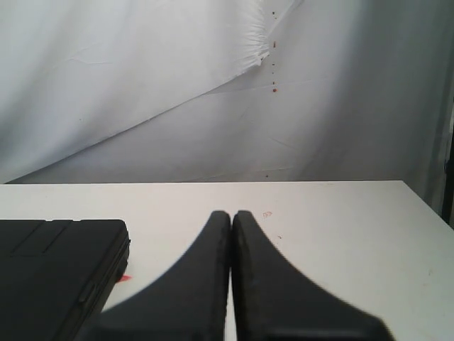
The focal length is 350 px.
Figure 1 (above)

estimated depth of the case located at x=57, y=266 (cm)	38.1
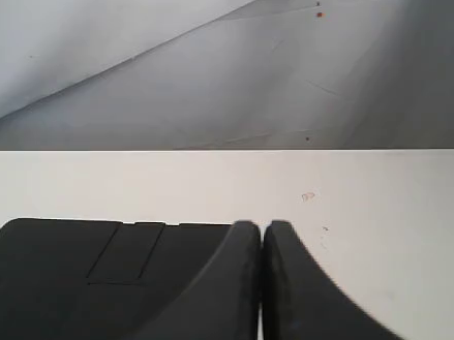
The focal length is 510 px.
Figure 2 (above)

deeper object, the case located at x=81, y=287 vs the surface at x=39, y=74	surface at x=39, y=74
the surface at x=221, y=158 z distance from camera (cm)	68.7
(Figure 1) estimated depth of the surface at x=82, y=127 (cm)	90.9
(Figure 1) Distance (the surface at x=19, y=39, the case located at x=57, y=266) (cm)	66.5
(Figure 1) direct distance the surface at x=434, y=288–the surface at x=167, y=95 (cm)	67.3
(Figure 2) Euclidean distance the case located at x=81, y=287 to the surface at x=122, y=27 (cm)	59.0
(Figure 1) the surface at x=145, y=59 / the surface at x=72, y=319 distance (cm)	64.4
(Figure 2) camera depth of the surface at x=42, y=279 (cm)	37.9
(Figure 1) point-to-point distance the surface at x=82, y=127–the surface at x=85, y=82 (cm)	11.9
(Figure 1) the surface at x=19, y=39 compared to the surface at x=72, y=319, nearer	surface at x=72, y=319
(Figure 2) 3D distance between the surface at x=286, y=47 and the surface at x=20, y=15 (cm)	44.6
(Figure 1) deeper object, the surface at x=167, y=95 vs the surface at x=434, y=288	surface at x=167, y=95
